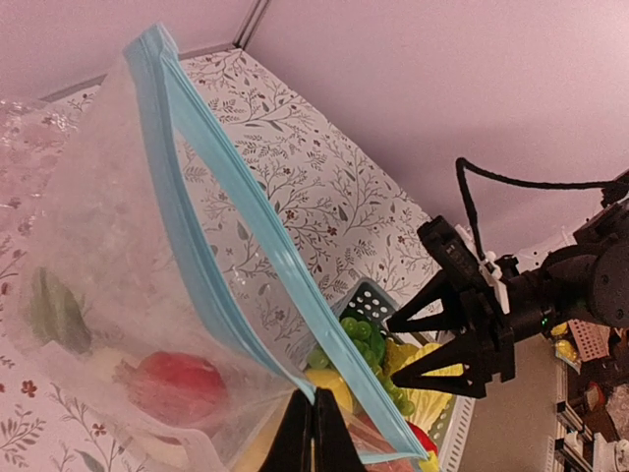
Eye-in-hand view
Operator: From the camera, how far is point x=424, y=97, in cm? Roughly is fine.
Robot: Roughly 65 centimeters.
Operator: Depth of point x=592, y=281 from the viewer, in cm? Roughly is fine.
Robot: 16 centimeters from the camera.
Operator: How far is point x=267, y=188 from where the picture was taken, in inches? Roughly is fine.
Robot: Point x=267, y=188 sits about 20 inches away.
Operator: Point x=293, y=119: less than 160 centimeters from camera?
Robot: Yep.
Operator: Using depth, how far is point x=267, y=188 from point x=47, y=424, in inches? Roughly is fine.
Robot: The distance is about 17 inches.
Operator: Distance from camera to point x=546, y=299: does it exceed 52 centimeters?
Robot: Nope.
